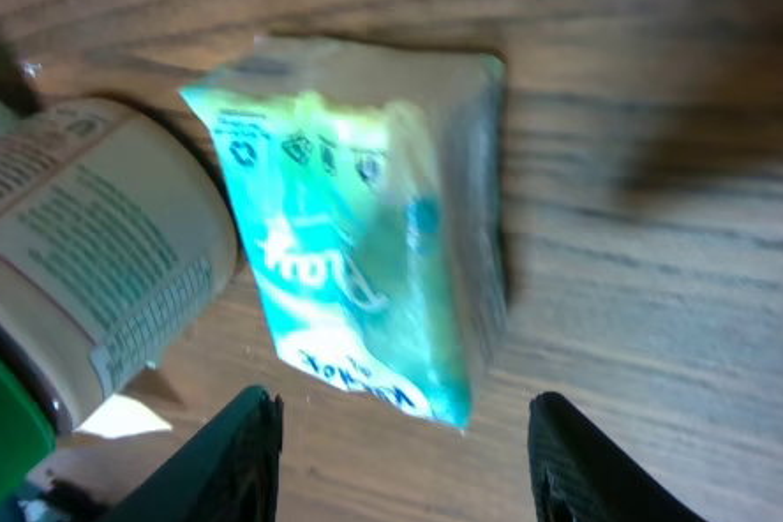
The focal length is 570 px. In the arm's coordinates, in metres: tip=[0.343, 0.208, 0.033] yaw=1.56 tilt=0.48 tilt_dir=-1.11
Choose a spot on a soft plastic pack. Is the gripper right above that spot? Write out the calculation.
Soft plastic pack: pixel (350, 124)
Where the gripper would land: (451, 354)
Gap right in the picture ≈ -0.018 m
Gap up in the picture ≈ 0.043 m
Picture right, in the arm's axes = (cos(yaw), sin(yaw)) = (cos(1.56), sin(1.56)) = (0.011, 1.000)
Picture up, in the arm's axes = (-sin(yaw), cos(yaw)) = (-1.000, 0.011)
Move = gap right · picture right + gap up · picture up = -0.018 · (0.011, 1.000) + 0.043 · (-1.000, 0.011) = (-0.043, -0.018) m
Target = tip + move = (0.343, 0.208) + (-0.043, -0.018) = (0.300, 0.190) m
Length of the move = √((-0.043)² + (-0.018)²) = 0.047 m
Lined up (within 0.02 m)? 0.047 ≥ 0.02, so no
